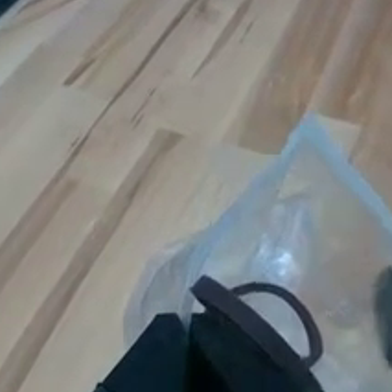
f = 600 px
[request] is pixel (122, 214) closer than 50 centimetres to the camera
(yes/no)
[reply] yes
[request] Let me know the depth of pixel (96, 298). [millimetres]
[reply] around 326 millimetres
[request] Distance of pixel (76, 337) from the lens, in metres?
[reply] around 0.309 metres
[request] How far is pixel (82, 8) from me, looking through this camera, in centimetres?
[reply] around 52.6 centimetres
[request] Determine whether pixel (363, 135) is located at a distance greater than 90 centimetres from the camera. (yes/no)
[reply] no
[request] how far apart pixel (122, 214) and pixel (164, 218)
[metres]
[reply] around 0.026 metres
